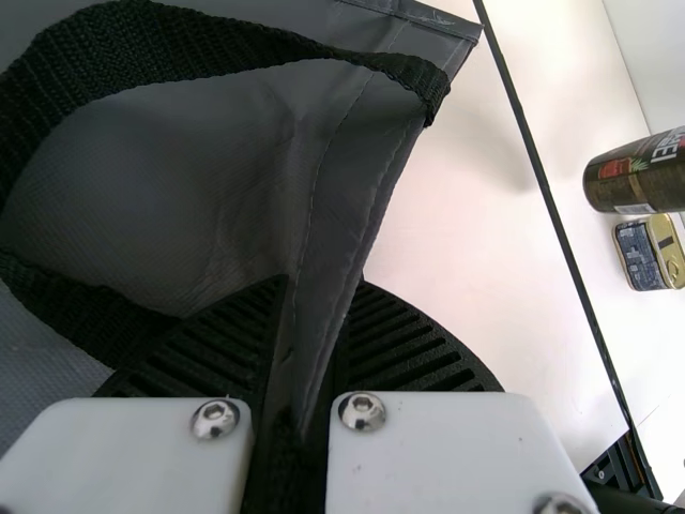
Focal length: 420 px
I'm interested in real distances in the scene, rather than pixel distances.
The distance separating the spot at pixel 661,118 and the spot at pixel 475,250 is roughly 47 cm.
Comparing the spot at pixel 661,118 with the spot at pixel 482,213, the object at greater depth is the spot at pixel 661,118.
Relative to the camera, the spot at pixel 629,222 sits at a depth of 55 cm.
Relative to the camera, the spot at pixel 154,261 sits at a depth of 21 cm.
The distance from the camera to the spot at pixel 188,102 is 21 cm.
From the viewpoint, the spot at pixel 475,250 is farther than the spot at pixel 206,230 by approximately 20 cm.
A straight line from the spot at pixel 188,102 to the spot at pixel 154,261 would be 8 cm long.
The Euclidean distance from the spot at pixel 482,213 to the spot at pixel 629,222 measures 26 cm.
